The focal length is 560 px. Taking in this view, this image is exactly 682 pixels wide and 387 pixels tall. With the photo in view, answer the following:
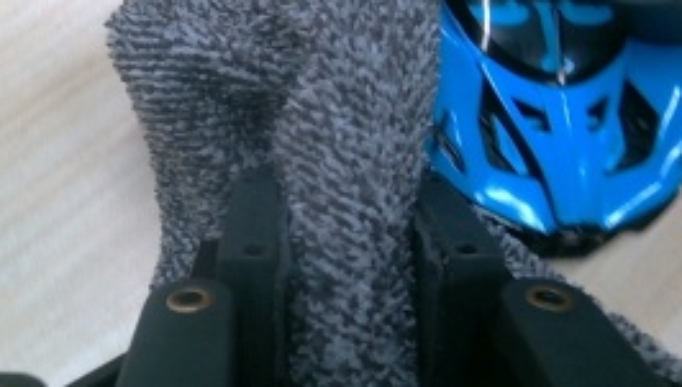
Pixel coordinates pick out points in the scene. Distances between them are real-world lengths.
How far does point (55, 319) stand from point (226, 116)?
6.3 cm

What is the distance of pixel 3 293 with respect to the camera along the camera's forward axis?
0.377ft

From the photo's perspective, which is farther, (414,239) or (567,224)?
(567,224)

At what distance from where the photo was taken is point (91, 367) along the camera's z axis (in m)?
0.112

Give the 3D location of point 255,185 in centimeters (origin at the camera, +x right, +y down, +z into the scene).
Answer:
(-1.3, -0.1, 8.5)

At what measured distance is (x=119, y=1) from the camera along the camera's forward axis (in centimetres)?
14.3

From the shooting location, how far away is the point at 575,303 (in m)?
0.068

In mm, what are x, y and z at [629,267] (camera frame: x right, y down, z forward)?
(65, 17, 133)

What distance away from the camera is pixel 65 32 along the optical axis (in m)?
0.138

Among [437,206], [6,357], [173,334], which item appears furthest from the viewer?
[6,357]

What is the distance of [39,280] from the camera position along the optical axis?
0.117 meters

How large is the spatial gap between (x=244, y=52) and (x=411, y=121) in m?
0.027

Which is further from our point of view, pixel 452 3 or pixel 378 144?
pixel 452 3

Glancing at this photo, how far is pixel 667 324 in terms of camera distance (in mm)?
130

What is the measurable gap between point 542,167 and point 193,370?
0.287ft

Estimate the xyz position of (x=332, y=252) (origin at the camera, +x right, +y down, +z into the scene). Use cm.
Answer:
(-0.1, 0.8, 7.6)

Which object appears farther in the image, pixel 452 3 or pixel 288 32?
pixel 452 3

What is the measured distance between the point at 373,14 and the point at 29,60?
0.325 ft

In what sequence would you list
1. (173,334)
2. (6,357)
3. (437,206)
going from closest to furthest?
(173,334), (437,206), (6,357)

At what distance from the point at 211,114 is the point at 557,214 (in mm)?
74

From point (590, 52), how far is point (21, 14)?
0.139 m

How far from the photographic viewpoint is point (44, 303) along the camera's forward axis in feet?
0.378

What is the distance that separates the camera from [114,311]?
0.383ft
